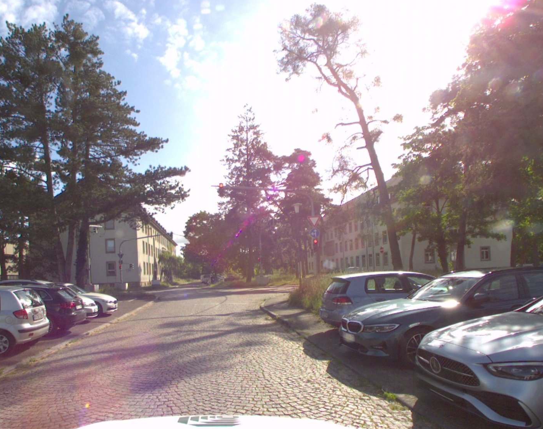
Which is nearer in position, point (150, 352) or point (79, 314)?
point (150, 352)

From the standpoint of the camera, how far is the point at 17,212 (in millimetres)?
25873

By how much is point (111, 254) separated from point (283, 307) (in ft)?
146

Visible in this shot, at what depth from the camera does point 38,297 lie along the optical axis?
26.4ft

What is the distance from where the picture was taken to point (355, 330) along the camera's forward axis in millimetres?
6576

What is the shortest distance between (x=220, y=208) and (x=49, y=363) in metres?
47.1

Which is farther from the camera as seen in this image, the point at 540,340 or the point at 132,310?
the point at 132,310

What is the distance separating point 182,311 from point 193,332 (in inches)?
249

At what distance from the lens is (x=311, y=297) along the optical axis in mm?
14387

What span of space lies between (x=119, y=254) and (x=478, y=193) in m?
51.7

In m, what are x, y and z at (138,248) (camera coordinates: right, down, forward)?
(-20.53, 4.91, 54.63)

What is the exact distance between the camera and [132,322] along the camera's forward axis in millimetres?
12444

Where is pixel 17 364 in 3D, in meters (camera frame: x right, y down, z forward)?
(-5.03, 2.87, 6.31)

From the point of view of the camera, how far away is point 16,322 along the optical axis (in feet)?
22.5

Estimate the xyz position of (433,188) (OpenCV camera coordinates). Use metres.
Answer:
(13.33, -1.92, 35.96)

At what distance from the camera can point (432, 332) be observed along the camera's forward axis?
15.8 feet

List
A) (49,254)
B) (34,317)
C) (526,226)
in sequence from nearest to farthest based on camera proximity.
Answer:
(34,317) → (526,226) → (49,254)

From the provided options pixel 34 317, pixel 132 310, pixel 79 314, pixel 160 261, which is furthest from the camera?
pixel 160 261

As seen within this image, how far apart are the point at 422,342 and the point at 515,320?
931 millimetres

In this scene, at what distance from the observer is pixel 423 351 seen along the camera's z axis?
4.49m

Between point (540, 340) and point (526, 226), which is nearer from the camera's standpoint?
point (540, 340)

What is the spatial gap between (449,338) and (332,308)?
4.91m

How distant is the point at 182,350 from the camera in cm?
718
